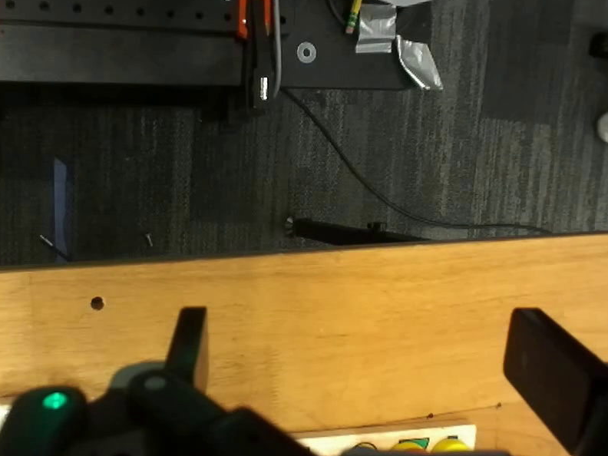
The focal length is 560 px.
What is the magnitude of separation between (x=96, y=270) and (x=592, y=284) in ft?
1.378

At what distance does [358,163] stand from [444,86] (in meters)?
0.337

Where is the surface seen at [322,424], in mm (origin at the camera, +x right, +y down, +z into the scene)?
(14, 157, 445)

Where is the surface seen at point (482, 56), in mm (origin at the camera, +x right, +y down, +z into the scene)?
(497, -482, 1661)

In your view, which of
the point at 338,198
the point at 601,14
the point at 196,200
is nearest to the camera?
the point at 196,200

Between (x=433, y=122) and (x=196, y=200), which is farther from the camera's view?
(x=433, y=122)

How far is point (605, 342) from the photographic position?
0.529 meters

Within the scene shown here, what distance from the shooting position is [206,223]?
1381 millimetres

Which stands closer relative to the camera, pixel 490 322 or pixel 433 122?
pixel 490 322

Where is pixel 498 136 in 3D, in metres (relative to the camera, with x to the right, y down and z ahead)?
(0.560, -0.265, 1.707)

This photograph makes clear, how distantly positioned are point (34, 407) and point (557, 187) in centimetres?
189.6

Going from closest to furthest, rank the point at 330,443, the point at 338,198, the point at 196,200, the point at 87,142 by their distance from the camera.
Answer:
the point at 330,443, the point at 87,142, the point at 196,200, the point at 338,198

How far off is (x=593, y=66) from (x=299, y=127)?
0.956m

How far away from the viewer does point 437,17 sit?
5.239 feet

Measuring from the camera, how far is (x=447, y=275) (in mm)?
472

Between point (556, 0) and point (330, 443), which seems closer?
point (330, 443)

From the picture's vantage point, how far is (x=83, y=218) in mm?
1266

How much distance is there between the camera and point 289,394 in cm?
43.2

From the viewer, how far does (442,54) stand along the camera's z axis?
63.44 inches

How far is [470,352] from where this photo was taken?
1.591 feet

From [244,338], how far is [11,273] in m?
0.168

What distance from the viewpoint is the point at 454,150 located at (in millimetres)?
1657

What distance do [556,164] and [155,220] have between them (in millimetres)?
1216
